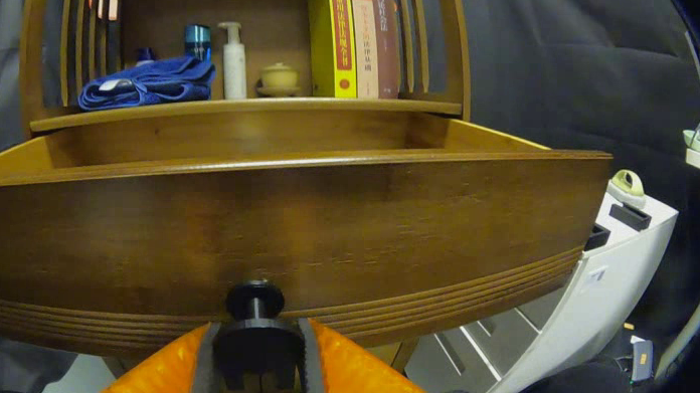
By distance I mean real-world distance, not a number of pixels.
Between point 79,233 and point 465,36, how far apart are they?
1.527 ft

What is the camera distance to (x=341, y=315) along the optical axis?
0.562ft

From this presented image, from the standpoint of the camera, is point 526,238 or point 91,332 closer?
point 91,332

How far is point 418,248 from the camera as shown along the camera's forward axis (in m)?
0.171

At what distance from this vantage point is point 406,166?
0.494 feet

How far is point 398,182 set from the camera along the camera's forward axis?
0.152 m

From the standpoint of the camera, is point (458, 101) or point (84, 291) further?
point (458, 101)

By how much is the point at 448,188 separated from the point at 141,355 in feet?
0.664

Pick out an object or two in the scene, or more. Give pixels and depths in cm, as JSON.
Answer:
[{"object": "drawer knob", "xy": [254, 301], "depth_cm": 14.0}, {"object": "wooden cabinet", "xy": [39, 3], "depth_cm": 21.3}]

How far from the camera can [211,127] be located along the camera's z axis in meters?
0.391

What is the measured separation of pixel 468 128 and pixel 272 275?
0.303 metres

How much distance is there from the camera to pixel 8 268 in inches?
4.05

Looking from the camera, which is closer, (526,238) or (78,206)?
(78,206)

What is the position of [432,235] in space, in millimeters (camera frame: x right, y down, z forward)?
(45, 23, 171)

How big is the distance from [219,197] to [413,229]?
9.6 cm

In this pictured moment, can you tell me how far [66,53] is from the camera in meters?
0.320

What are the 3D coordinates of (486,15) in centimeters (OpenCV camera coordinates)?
(49.8, -65.3, 85.5)

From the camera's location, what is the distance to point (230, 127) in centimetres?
39.9
